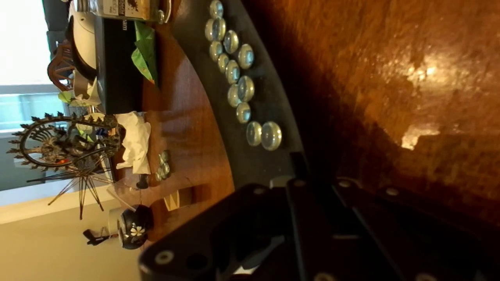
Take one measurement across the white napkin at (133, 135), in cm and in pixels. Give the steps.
Physical size ~ 12.6 cm
Edge pixels: (133, 111), (133, 173)
Size in pixels = 173 - 111 = 62 px
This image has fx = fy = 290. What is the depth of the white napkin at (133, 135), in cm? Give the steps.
Depth = focal length * physical size / size in pixels = 290 * 12.6 / 62 = 58.9 cm
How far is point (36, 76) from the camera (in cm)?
445.7
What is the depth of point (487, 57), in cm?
11.5
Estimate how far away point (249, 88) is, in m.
0.20
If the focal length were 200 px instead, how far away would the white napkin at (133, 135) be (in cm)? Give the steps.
Depth = focal length * physical size / size in pixels = 200 * 12.6 / 62 = 40.6 cm
